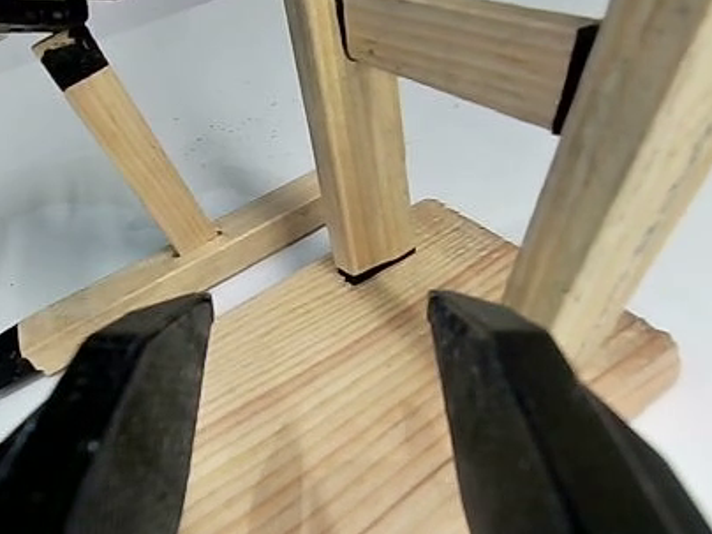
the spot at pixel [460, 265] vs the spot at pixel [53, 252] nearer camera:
spot at pixel [460, 265]
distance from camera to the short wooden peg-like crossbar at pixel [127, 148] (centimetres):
24
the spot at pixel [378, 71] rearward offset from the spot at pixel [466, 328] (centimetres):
10
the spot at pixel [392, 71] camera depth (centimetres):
17
